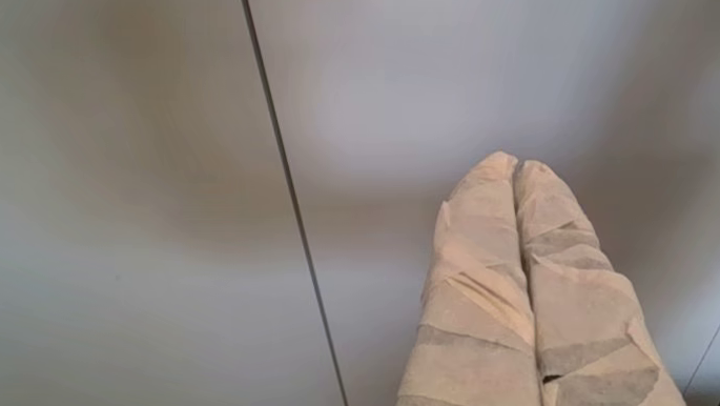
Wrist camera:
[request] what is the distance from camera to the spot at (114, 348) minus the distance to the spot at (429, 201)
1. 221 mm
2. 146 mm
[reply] 2. 146 mm
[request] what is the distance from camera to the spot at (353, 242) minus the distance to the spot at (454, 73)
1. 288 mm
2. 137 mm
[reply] 2. 137 mm
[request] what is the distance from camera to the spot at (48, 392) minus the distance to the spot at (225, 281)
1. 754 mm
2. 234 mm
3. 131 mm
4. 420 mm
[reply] 3. 131 mm
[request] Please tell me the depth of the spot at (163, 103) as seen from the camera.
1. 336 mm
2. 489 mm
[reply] 2. 489 mm
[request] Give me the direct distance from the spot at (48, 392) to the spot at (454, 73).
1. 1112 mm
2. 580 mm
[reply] 2. 580 mm
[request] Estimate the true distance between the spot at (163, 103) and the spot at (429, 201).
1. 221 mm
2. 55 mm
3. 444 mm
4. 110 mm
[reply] 1. 221 mm
